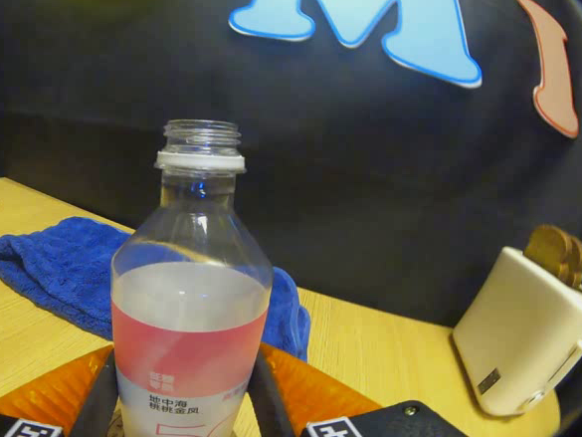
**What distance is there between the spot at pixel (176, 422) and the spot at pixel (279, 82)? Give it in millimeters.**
Somewhere around 412 millimeters.

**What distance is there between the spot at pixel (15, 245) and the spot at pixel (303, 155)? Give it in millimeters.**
Somewhere around 361 millimeters.

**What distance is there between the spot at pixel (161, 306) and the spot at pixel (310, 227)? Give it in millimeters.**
Somewhere around 356 millimeters.

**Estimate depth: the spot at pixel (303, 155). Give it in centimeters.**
40.6 centimeters from the camera.

